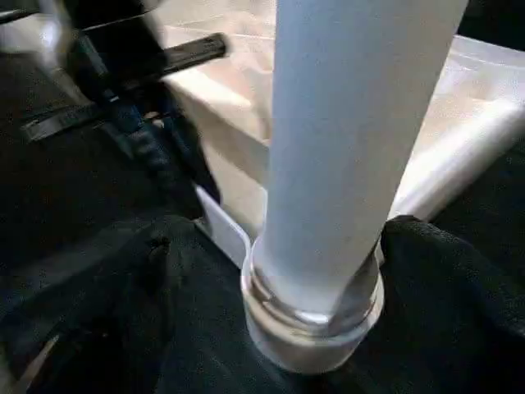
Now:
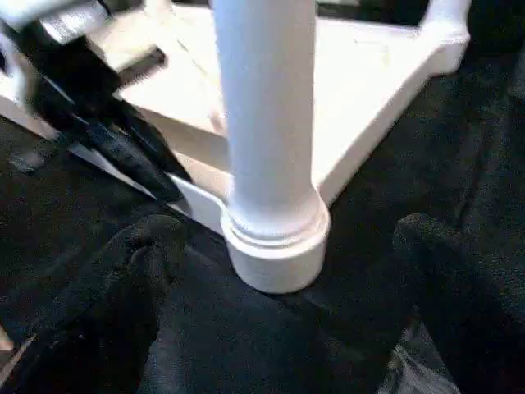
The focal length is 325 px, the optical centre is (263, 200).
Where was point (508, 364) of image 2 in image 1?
on the gripper
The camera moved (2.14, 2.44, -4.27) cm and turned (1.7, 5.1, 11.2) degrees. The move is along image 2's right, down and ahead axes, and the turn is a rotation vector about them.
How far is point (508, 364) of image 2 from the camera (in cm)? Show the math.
In image 1: it moves with the camera, so can't triangulate
Depth by eye ≈ 5.7 cm
